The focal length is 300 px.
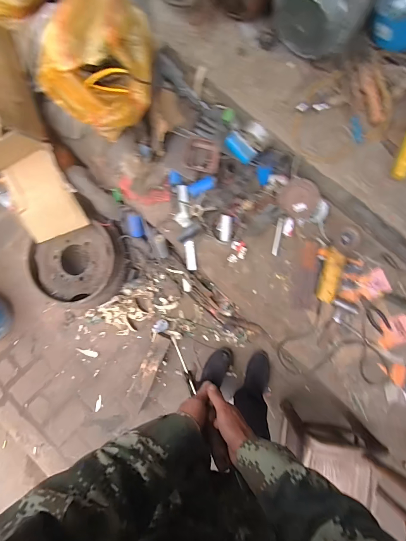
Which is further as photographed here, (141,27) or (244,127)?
(244,127)

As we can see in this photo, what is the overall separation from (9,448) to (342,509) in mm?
1969

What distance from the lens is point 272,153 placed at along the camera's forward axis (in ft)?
3.648

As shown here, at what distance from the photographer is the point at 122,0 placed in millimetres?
823

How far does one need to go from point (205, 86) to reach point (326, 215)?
2.236 ft

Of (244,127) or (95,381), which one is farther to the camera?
(95,381)

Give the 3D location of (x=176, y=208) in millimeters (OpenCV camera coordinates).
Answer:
(-112, -257, 1227)

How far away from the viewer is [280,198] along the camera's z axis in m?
1.164

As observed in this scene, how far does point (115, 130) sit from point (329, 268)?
102.3 centimetres

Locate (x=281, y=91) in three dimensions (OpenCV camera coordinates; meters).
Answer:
(0.268, -0.617, 1.041)

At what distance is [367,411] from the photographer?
1.128 metres

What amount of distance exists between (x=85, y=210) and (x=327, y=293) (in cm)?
103.3

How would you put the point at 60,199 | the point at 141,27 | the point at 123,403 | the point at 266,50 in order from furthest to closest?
the point at 123,403
the point at 60,199
the point at 266,50
the point at 141,27

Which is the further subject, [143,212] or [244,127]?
[143,212]

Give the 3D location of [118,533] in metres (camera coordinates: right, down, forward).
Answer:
(-0.102, 0.317, 0.356)

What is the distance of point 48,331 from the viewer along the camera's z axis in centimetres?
145.9

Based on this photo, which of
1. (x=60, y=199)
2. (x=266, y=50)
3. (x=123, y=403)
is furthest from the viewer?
(x=123, y=403)

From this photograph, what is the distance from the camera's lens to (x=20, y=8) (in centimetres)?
111.1

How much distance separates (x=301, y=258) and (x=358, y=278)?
8.58 inches

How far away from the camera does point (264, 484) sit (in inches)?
17.65

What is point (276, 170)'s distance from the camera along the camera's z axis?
1.148m

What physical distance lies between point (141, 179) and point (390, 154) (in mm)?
886

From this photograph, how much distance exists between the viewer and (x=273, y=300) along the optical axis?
3.996ft
